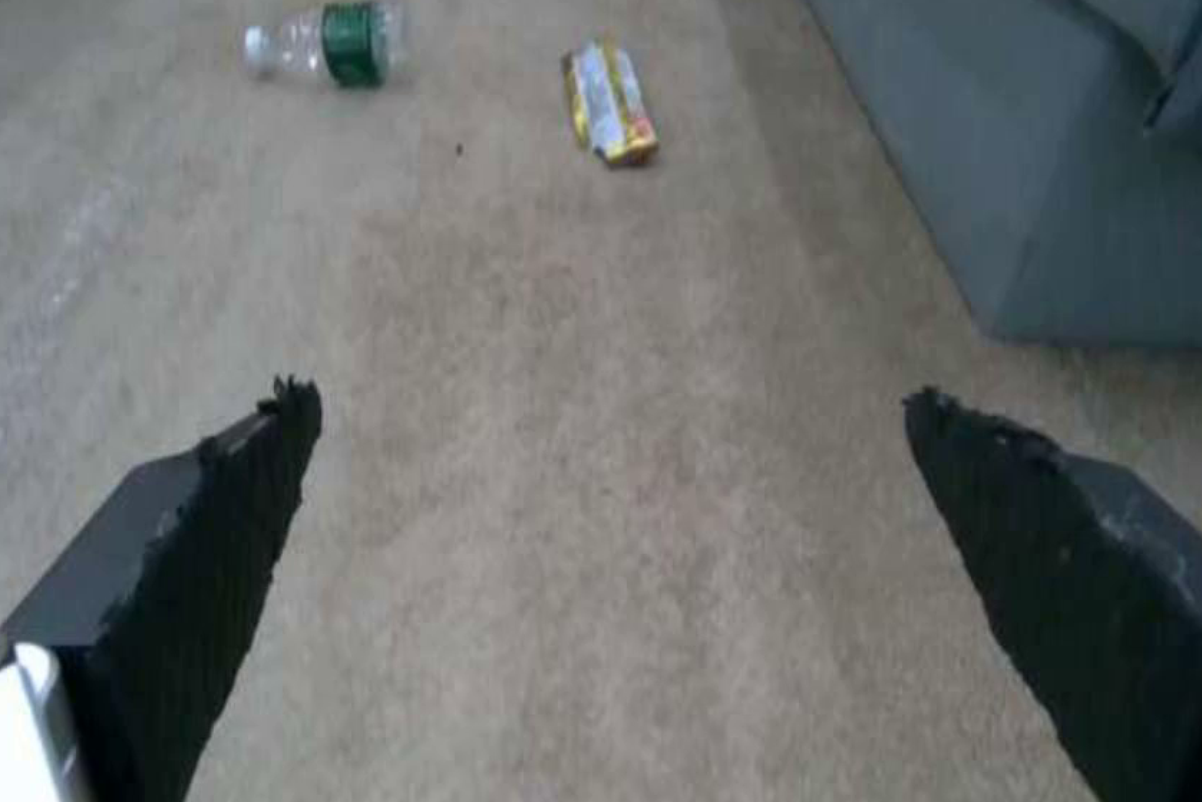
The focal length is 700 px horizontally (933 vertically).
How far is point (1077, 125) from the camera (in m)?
0.442
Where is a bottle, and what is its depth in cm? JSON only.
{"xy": [326, 45], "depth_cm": 73.6}
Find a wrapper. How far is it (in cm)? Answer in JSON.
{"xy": [608, 105], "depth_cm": 70.4}
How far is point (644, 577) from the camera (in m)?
0.403
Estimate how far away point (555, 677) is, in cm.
36.5
